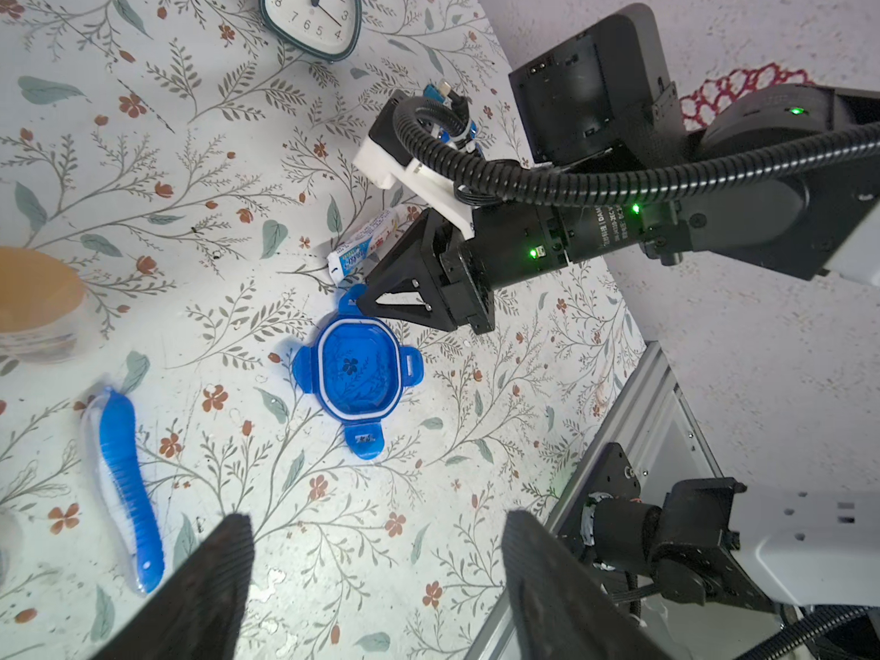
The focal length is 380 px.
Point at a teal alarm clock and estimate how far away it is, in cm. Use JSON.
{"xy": [310, 6], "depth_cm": 32.4}
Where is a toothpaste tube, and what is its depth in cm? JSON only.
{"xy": [344, 258], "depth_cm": 31.7}
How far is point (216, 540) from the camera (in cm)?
8.0
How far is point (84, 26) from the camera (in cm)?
26.4
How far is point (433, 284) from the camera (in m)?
0.268
